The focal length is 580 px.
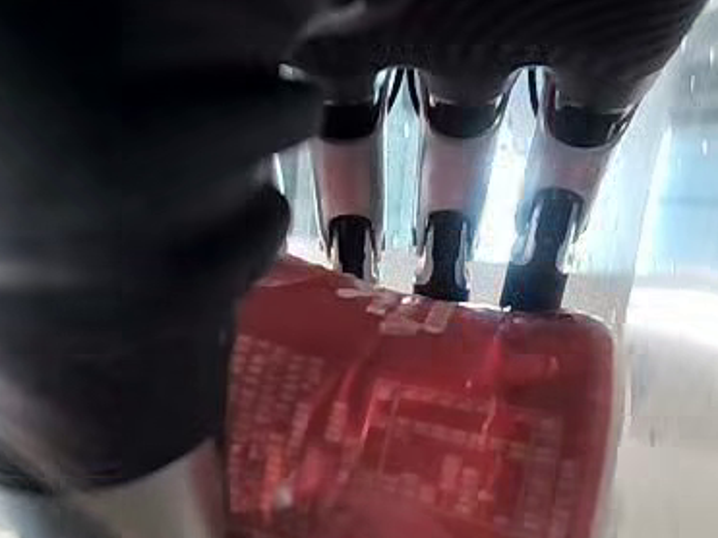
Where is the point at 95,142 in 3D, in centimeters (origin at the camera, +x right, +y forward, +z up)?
(-2.0, 4.7, 1.0)

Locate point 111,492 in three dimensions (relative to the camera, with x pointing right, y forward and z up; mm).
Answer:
(-29, 66, -26)

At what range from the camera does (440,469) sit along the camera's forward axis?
9.3cm

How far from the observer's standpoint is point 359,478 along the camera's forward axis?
9.4cm

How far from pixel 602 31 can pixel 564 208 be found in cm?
5.2

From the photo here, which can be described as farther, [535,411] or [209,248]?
[535,411]

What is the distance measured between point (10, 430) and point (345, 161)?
0.098m

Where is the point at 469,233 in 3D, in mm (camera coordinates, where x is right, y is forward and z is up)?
(28, 152, 9)

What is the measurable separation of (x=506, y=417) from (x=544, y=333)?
1.8cm

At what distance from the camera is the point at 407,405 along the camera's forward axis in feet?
0.321

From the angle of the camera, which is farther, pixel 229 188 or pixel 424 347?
pixel 424 347

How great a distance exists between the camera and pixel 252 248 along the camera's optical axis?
61 millimetres

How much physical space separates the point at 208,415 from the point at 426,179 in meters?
0.094

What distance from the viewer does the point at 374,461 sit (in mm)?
95

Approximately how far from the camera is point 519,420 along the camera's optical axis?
9.5cm

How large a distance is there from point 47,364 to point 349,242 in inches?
4.03

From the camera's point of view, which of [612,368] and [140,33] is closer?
[140,33]

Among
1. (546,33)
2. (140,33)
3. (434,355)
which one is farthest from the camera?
(434,355)

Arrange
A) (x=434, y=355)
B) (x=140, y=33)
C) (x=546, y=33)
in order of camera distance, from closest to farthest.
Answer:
1. (x=140, y=33)
2. (x=546, y=33)
3. (x=434, y=355)

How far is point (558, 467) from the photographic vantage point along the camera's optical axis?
91mm

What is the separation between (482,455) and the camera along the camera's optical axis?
0.093m

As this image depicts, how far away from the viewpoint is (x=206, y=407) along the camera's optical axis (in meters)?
0.067

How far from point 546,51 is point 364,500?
0.234 feet
